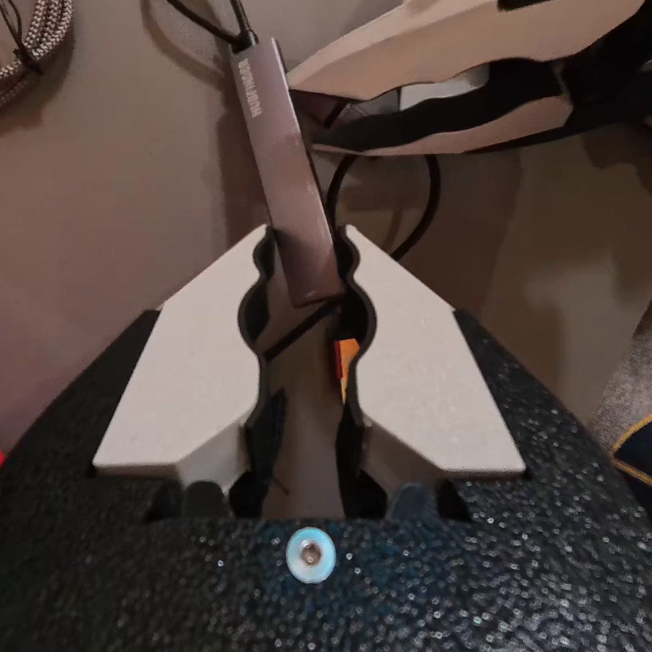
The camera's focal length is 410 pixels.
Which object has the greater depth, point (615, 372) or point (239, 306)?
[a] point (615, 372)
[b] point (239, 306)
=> a
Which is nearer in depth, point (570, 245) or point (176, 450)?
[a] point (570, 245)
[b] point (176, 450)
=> b
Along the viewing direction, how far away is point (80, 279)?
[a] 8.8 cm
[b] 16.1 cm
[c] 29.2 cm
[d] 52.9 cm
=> b
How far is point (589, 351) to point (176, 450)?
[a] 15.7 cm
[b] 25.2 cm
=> b
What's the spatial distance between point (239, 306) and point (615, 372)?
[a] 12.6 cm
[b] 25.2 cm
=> b
